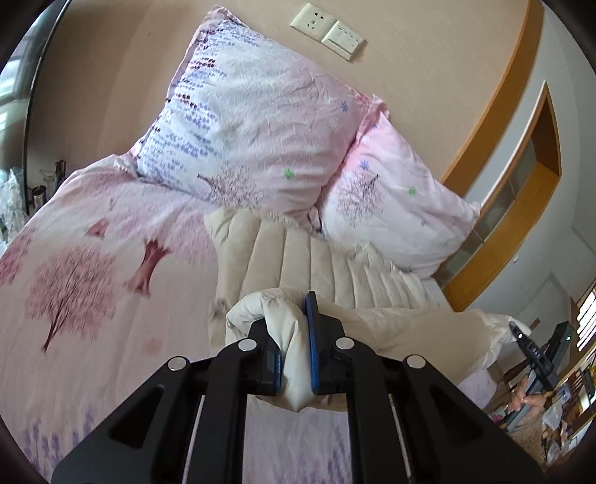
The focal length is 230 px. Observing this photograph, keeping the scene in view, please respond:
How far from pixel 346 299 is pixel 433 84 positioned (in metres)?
0.65

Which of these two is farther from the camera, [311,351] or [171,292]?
[171,292]

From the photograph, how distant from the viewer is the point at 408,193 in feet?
1.62

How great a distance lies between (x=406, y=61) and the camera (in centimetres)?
42.0

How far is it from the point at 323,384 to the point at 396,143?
0.51 metres

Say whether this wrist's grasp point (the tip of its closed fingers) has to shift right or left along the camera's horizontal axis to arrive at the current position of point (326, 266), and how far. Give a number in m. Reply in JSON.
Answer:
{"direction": "right", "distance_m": 0.044}

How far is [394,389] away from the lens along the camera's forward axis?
62 mm

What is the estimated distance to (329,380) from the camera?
0.209 ft

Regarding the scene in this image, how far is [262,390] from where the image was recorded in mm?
64

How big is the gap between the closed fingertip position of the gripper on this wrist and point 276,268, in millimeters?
164

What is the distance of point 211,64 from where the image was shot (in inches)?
12.90

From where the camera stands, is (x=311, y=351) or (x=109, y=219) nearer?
(x=311, y=351)

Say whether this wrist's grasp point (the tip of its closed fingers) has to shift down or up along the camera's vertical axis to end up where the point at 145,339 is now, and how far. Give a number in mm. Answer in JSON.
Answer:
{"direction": "down", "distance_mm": 63}

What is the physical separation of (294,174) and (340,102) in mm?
195

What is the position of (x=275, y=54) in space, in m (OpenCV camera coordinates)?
(-0.042, -0.367, 0.337)

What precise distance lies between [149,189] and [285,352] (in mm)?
415

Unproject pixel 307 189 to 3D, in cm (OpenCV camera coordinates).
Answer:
(2.1, -11.2, 48.2)

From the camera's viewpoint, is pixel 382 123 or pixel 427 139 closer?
pixel 382 123

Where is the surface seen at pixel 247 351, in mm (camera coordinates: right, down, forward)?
(-18, 39, 73)

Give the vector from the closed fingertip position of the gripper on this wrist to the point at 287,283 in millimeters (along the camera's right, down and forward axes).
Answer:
(-12, 18, 156)

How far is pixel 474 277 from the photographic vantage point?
4.795 ft

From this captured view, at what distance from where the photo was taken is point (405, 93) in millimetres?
481

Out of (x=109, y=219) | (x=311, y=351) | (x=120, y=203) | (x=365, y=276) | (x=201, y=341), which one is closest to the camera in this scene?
(x=311, y=351)

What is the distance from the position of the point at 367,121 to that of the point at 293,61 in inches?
8.42

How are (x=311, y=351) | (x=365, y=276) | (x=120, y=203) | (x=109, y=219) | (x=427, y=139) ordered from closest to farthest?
1. (x=311, y=351)
2. (x=109, y=219)
3. (x=120, y=203)
4. (x=365, y=276)
5. (x=427, y=139)

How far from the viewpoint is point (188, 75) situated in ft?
1.10

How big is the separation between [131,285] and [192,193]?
24.9 cm
